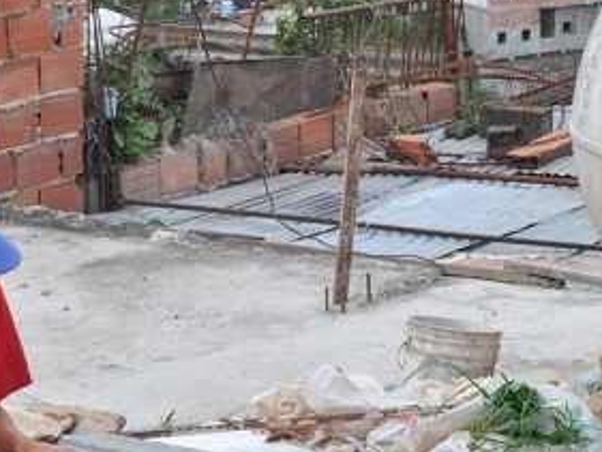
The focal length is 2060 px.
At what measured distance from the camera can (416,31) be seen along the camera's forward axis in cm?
2035

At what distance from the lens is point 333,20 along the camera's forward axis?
18847 mm

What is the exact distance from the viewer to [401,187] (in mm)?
14076

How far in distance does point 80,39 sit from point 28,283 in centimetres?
316

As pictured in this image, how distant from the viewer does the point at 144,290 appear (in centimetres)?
1066

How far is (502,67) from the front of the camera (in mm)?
18315

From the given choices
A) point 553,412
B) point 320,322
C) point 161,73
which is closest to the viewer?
point 553,412

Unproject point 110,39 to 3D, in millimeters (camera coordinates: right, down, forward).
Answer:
(-1900, -1868, 20866)

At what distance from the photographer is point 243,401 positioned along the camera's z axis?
8.81 meters

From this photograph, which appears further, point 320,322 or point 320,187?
point 320,187

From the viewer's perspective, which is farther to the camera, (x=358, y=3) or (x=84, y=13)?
(x=358, y=3)

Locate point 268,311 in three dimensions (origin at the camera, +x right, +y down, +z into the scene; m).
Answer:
(-0.16, 0.43, 10.32)

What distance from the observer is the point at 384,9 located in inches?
761

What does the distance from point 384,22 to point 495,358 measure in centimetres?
1071

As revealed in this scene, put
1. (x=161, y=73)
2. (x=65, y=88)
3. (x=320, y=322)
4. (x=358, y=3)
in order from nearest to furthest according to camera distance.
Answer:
(x=320, y=322)
(x=65, y=88)
(x=161, y=73)
(x=358, y=3)

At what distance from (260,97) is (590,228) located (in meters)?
4.39

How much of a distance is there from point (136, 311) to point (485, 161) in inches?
218

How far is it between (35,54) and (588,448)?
287 inches

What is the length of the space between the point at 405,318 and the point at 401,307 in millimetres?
263

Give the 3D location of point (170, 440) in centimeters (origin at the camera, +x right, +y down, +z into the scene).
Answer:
(-47, 78, 757)

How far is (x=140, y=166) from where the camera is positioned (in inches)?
570

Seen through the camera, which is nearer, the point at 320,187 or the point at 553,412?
the point at 553,412

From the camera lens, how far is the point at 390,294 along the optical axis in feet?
35.1
